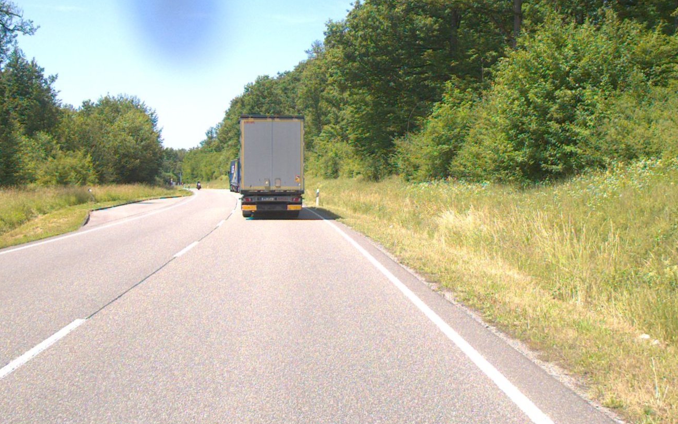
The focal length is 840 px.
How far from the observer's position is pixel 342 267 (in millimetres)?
14915

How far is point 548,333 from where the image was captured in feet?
27.4

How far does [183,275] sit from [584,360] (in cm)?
782

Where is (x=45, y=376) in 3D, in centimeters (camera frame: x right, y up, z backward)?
(-228, -122, -656)

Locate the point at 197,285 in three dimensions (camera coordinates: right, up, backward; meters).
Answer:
(-2.08, -1.02, -12.36)

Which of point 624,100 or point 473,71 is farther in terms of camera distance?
point 473,71

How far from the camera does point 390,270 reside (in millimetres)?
14441

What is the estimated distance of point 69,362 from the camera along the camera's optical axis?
23.3ft

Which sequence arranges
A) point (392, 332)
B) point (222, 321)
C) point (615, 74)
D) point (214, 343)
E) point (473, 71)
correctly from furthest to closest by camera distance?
point (473, 71) > point (615, 74) > point (222, 321) > point (392, 332) > point (214, 343)

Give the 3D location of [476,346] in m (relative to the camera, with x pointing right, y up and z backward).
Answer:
(1.27, -1.19, -7.86)

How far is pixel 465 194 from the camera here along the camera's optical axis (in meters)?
33.5

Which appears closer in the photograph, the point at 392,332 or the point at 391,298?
the point at 392,332

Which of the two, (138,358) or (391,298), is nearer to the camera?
(138,358)

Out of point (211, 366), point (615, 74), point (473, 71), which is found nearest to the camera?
point (211, 366)

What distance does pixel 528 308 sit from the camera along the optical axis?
33.6 ft

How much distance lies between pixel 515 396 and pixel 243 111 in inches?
1063

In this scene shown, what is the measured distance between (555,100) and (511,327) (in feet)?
66.0

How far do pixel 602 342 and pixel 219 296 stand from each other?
5.05 meters

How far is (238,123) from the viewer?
31982 millimetres

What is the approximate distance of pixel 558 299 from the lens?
11.6 meters

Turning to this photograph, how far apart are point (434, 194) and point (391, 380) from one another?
32.3 meters

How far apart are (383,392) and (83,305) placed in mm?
5377

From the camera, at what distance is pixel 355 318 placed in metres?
9.41
